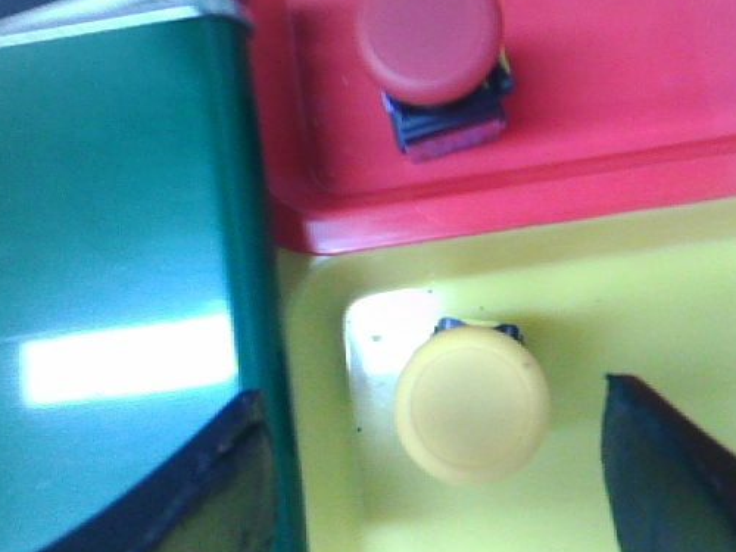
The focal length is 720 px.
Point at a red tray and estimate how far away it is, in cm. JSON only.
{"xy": [707, 52], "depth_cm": 25.9}
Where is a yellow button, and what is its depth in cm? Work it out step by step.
Pixel: (471, 395)
Endpoints: (467, 326), (476, 481)
Size in pixels = √((476 − 467)² + (481 − 326)²) = 155 px
Real size ≈ 3.8 cm
Depth = focal length × real size ÷ size in pixels = 720 × 3.8 ÷ 155 = 17.7 cm
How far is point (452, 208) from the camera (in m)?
0.230
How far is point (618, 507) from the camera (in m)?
0.107
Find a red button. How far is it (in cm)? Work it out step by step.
Pixel: (429, 16)
Endpoints: (356, 29), (501, 29)
Size in pixels = 501 − 356 = 145 px
Real size ≈ 3.7 cm
Depth = focal length × real size ÷ size in pixels = 720 × 3.7 ÷ 145 = 18.4 cm
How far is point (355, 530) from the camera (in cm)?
25.1
